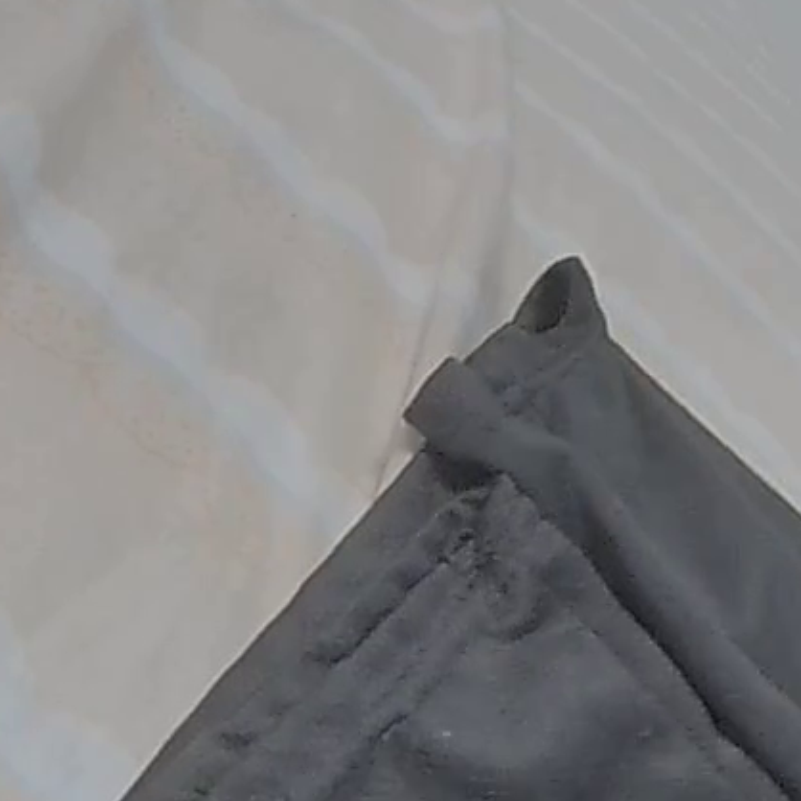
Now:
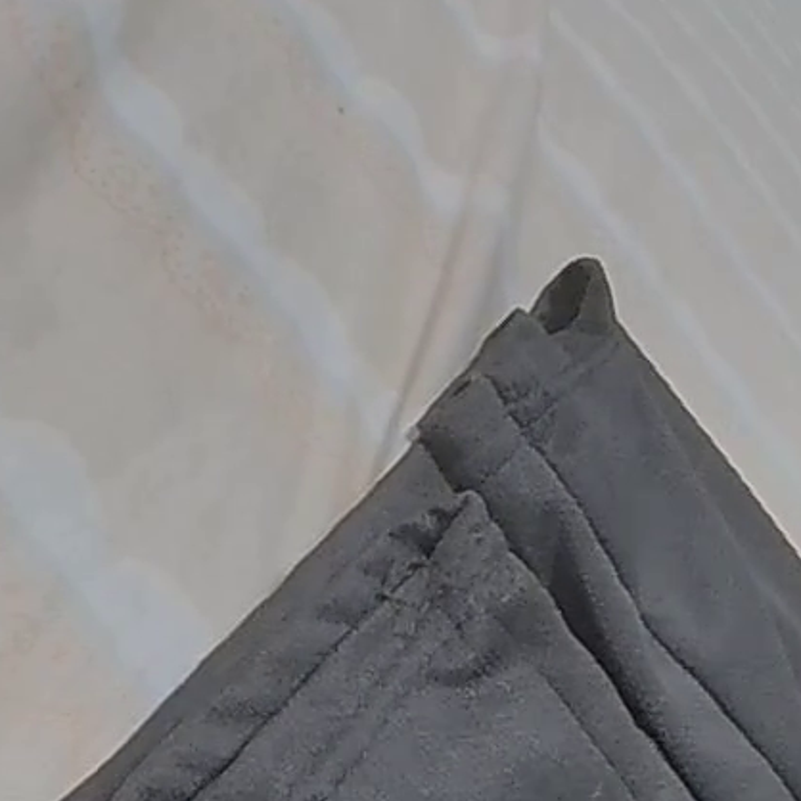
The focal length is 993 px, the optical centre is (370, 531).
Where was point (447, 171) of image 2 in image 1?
[414, 262]
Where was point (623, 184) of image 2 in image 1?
[618, 250]
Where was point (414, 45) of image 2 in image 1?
[371, 139]
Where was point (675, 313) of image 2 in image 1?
[688, 372]
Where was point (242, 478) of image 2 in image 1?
[188, 614]
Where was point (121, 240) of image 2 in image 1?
[46, 378]
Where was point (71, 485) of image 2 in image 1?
out of view
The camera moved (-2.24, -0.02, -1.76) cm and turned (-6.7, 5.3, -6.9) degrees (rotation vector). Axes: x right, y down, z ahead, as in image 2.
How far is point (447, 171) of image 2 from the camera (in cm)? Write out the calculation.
In image 1: (414, 262)
Lens distortion: too large to triangulate
Depth by eye ≈ 25.9 cm
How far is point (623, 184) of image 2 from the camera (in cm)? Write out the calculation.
In image 1: (618, 250)
Lens distortion: too large to triangulate
Depth by eye ≈ 32.4 cm
